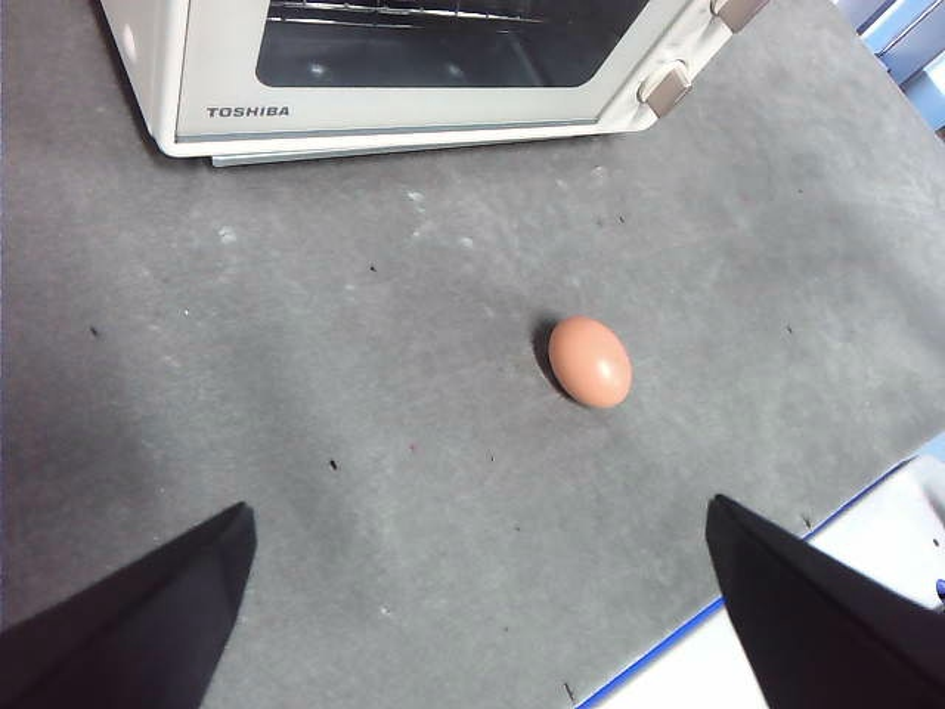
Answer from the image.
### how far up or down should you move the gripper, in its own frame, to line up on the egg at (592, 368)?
Down: 0.074 m.

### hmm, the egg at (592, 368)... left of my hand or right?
Right.

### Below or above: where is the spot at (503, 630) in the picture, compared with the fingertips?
Below.

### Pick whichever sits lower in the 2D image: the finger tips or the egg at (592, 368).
The finger tips.

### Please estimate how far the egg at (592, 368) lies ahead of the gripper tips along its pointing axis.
0.260 m.

